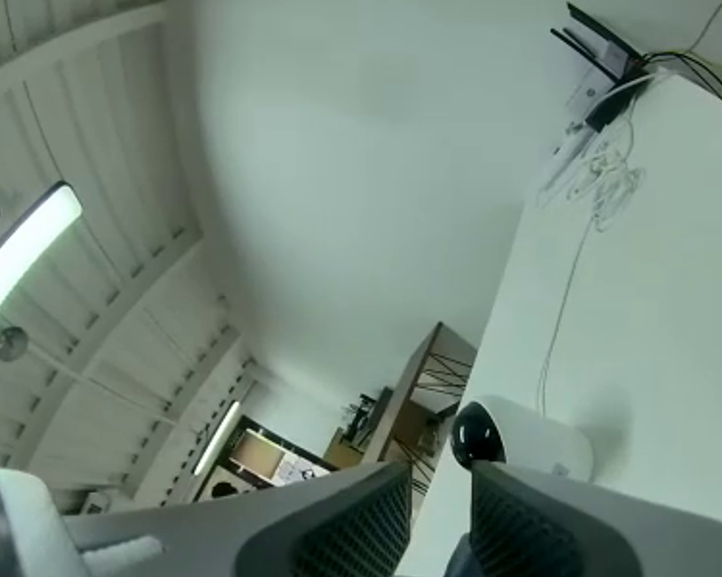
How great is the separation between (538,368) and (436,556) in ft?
0.99

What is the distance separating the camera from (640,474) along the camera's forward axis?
0.11 metres

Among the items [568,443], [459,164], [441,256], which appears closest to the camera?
[568,443]

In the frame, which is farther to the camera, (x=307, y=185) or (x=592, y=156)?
(x=307, y=185)

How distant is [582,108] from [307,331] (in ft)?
8.59

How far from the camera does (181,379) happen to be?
328.1 cm

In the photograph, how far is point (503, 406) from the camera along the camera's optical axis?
7.32 inches

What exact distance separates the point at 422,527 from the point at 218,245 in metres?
2.54

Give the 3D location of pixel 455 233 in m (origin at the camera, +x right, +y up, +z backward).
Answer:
(0.409, 0.253, -1.252)

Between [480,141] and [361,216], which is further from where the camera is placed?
[361,216]

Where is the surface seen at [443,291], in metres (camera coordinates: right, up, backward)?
(0.442, -0.011, -1.539)

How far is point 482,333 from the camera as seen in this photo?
160.7 centimetres

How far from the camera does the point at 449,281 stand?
1.47 m

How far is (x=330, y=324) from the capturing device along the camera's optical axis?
243.9 cm

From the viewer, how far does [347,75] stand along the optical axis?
1018mm

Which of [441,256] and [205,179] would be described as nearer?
[441,256]

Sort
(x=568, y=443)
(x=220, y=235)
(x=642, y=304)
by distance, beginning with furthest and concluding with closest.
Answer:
(x=220, y=235) → (x=642, y=304) → (x=568, y=443)

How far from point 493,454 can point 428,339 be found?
1638 mm

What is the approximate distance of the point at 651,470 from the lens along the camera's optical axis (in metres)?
0.10

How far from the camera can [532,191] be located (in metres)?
0.88

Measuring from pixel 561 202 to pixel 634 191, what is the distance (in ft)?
0.98

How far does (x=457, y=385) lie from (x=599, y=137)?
191.2cm

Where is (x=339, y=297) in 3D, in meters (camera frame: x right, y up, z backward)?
(-0.149, -0.059, -2.092)
